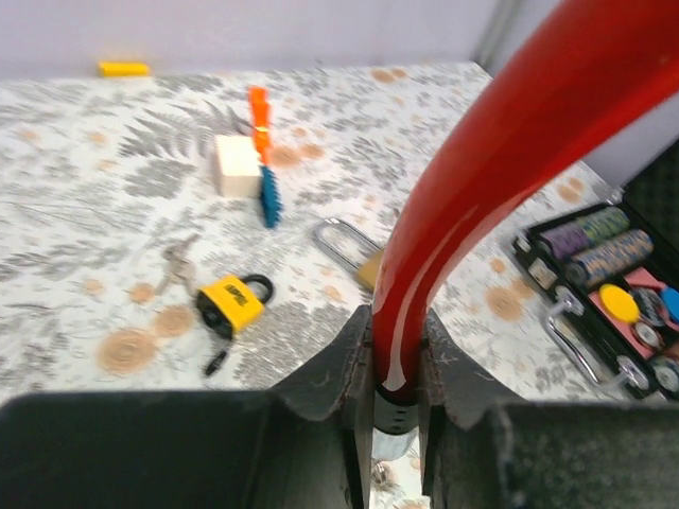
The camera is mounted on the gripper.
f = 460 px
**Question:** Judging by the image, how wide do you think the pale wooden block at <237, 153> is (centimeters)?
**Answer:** My estimate is 4.1cm.

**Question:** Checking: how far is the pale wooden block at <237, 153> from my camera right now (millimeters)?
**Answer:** Close to 485mm.

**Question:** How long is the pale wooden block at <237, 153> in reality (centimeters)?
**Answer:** I'd guess 7.0cm.

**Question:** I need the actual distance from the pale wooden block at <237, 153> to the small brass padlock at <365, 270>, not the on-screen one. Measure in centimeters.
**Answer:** Somewhere around 18.9cm.

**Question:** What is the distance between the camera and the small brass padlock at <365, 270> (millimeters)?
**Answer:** It's roughly 461mm from the lens.

